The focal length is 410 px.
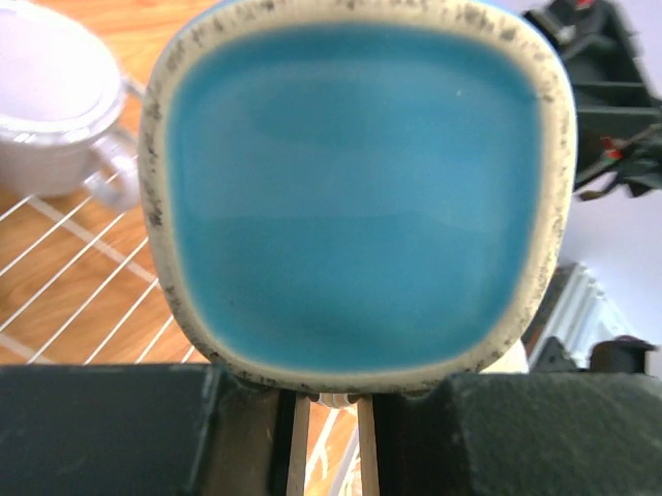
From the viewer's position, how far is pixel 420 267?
0.210 feet

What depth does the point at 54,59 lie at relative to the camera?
0.242m

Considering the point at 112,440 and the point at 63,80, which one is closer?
the point at 112,440

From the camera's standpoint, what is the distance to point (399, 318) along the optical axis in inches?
2.56

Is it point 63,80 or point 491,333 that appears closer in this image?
point 491,333

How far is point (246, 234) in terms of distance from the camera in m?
0.063

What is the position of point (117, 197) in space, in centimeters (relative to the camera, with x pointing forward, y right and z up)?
(28.6, -15.7, 3.8)

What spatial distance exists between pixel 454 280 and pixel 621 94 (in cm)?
23.1

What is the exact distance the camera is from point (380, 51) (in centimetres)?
5.5

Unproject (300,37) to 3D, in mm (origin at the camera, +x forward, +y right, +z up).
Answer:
(54, -5, 29)

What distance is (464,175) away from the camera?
61 mm

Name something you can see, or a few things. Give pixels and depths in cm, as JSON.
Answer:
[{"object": "grey-lilac cup", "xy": [52, 115], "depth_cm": 23.0}, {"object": "light blue tumbler", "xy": [357, 192], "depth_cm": 6.2}]

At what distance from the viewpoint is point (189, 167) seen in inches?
2.39

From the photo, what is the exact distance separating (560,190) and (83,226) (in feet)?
1.225

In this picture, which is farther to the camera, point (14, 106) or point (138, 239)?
point (138, 239)

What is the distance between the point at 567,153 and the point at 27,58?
0.967 feet

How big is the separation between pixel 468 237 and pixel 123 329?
33.6 cm

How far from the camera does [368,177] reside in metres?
0.061
